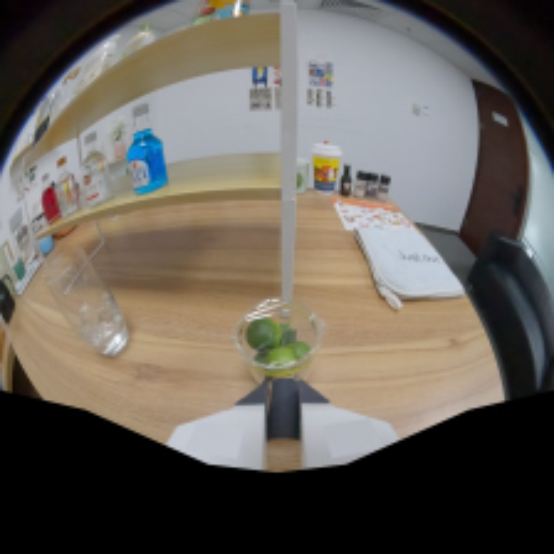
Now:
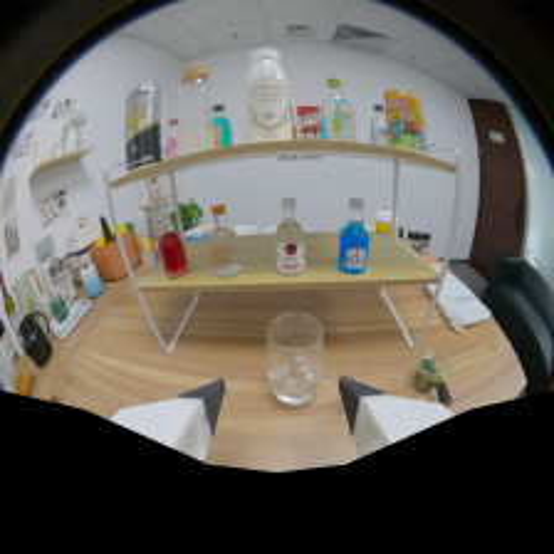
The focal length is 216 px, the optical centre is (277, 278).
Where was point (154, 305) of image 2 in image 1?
[75, 253]
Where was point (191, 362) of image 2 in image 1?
[71, 302]
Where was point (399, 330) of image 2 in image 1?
[280, 284]
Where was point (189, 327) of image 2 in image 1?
[84, 271]
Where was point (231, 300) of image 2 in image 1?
[124, 243]
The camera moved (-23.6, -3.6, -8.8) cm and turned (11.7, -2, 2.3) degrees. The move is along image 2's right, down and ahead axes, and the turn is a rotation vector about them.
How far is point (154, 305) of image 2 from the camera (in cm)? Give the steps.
In image 1: (75, 253)
Lens distortion: too large to triangulate
Depth by eye ≈ 51.4 cm
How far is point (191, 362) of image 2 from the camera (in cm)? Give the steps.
In image 1: (71, 302)
Lens distortion: too large to triangulate
Depth by eye ≈ 35.4 cm
